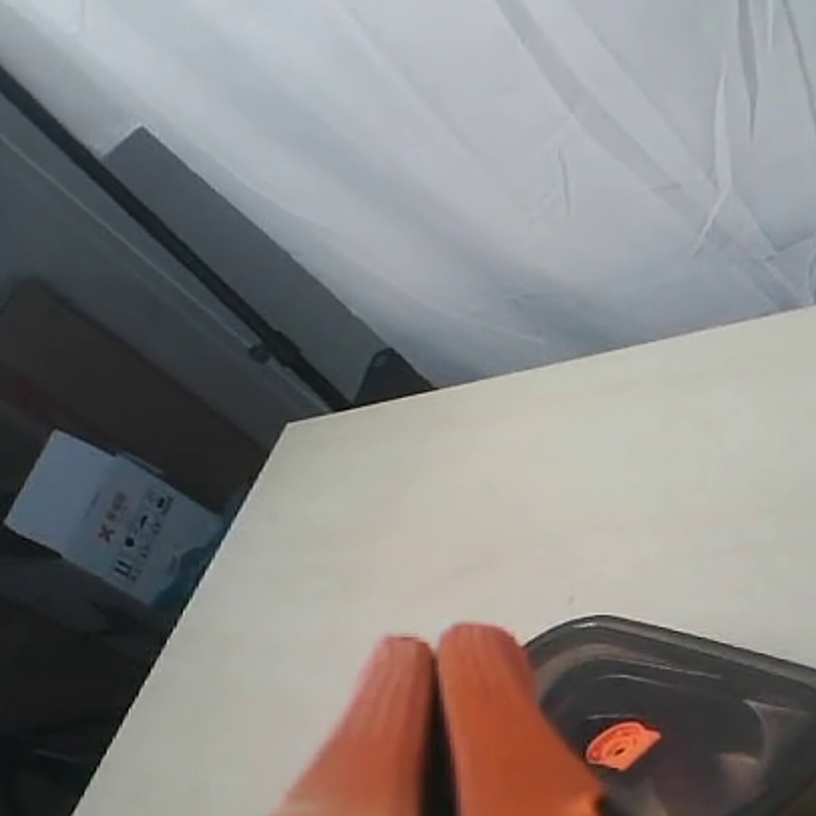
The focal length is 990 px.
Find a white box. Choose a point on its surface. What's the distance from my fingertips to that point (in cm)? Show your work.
Where the fingertips would meet: pixel (443, 717), depth ≈ 12.0 cm
White box: pixel (113, 519), depth ≈ 171.0 cm
Forward = object depth − fingertip depth = 171.0 − 12.0 = 159.0 cm
Right of the fingertips ≈ -54.8 cm
Down from the fingertips ≈ 10.5 cm
Total distance = √(forward² + right² + down²) = √(159.0² + (-54.8)² + 10.5²) = 168.5 cm
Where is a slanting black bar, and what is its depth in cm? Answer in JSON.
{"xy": [149, 218], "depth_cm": 104.5}
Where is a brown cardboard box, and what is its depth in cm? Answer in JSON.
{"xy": [53, 372], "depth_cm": 187.9}
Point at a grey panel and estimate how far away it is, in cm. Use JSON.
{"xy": [224, 232], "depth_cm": 105.4}
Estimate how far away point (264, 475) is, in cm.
110.6
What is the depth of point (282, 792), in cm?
75.5
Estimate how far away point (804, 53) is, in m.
0.65
